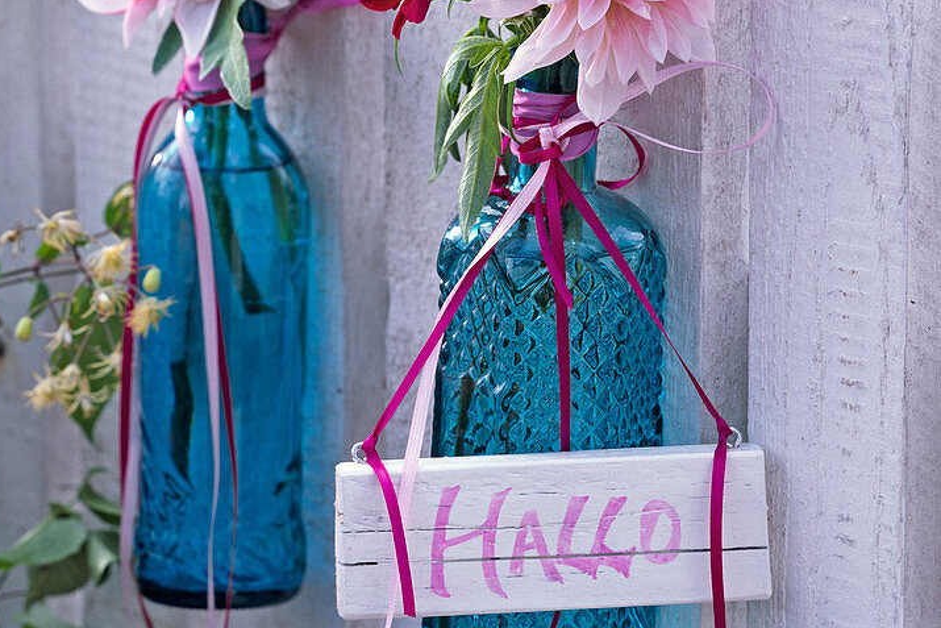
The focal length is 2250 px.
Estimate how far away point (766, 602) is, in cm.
74.7
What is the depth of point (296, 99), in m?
0.905
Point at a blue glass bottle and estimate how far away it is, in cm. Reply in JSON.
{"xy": [515, 415], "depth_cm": 75.3}
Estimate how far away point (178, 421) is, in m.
0.885
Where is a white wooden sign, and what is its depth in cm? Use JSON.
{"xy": [557, 532], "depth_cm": 71.6}
